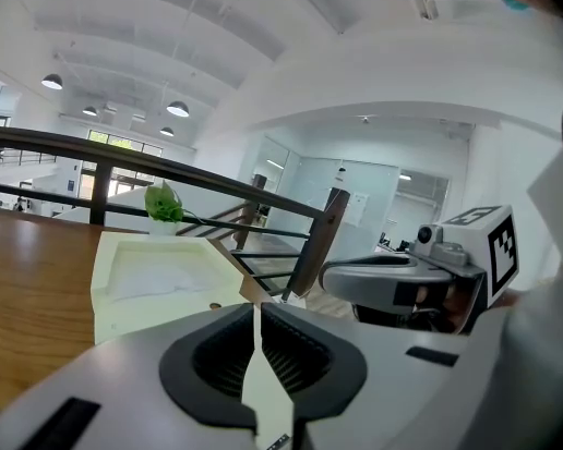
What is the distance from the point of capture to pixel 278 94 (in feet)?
7.949

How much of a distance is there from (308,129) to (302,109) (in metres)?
1.716

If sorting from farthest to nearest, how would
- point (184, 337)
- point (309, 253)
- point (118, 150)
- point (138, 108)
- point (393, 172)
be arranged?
point (138, 108) > point (393, 172) > point (309, 253) > point (118, 150) > point (184, 337)

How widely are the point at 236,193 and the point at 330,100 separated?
197.4 cm

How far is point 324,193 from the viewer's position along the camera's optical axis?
3.653 meters

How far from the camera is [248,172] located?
3.352 meters

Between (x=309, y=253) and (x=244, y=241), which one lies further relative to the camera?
(x=244, y=241)

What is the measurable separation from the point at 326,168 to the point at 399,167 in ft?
5.031

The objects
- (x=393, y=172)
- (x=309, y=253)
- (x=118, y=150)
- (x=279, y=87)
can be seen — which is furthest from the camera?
(x=393, y=172)

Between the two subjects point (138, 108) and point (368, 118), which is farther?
point (138, 108)

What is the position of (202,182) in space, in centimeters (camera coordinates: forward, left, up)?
(64.1, 33.5, 18.5)

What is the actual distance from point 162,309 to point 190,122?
638.3cm

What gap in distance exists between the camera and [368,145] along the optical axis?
297.5 cm

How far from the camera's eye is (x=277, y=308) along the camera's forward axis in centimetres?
9.7

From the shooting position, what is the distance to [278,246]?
3.512 meters

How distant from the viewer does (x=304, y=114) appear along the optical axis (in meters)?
2.150

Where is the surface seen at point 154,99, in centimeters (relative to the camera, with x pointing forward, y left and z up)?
(332.7, 366.7, 385.1)

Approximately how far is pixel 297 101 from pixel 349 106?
0.876m

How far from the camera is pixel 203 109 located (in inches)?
163.67

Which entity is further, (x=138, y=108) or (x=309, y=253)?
(x=138, y=108)

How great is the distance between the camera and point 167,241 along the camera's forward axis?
0.407m

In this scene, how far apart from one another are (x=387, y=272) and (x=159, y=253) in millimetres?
518

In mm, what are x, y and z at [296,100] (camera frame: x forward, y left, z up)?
(2178, -275, 1886)
